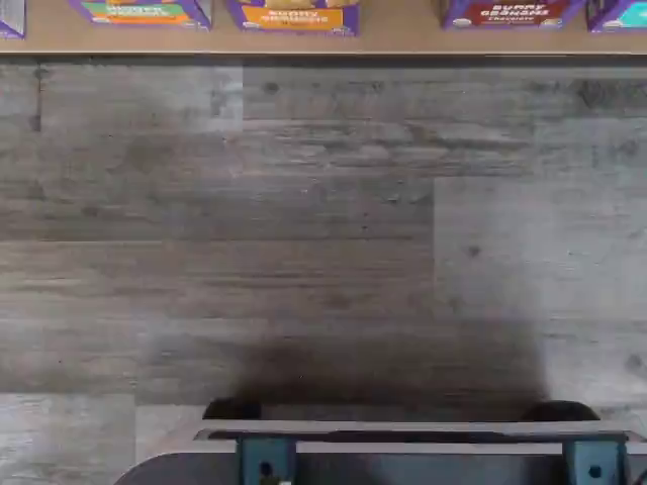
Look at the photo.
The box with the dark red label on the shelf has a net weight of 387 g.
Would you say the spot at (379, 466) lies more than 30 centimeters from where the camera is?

yep

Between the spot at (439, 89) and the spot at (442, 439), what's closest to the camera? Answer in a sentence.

The spot at (442, 439) is nearer.

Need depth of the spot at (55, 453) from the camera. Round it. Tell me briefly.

Roughly 81 centimeters from the viewpoint.

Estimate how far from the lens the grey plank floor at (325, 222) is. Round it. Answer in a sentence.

That's 80 centimeters.

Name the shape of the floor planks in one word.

Rectangular

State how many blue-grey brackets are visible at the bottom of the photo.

There are two blue-grey brackets.

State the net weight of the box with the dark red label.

The box with the dark red label has a net weight of 387 g.

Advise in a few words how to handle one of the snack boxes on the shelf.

Grip gently to avoid crushing it.

